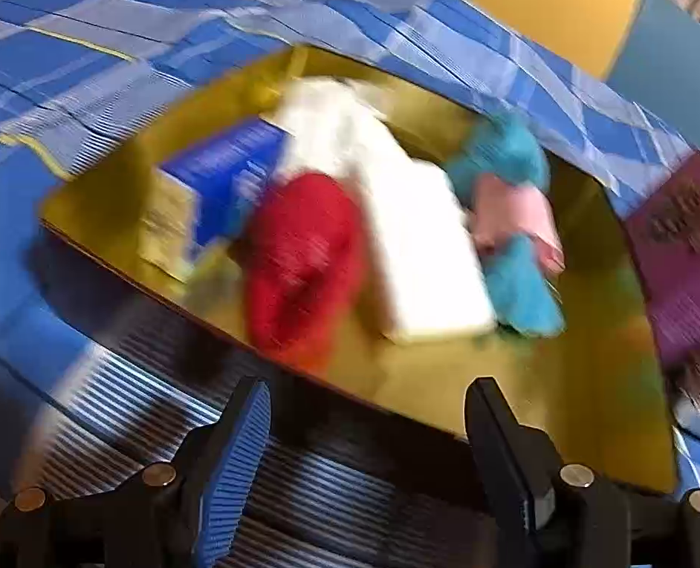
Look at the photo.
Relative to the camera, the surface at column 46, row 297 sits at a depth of 17 centimeters.
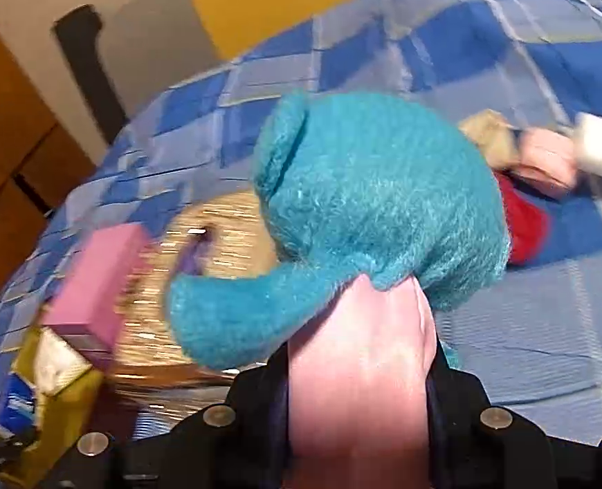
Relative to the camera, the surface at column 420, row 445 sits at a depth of 8 centimeters.
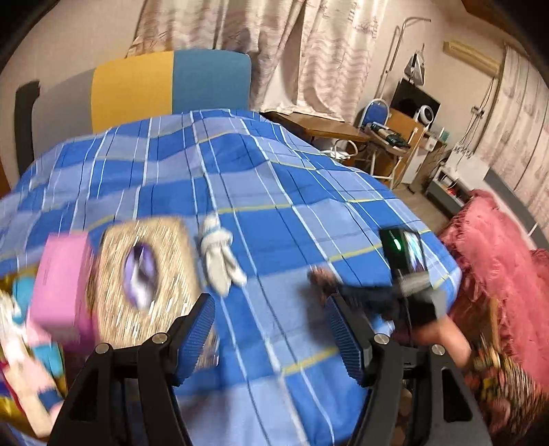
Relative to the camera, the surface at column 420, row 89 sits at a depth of 139 centimeters.
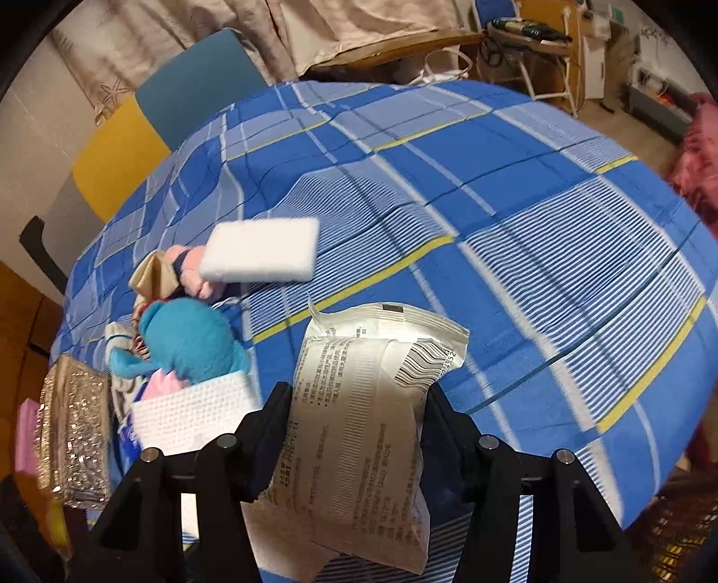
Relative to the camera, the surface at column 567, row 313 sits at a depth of 13 centimeters.
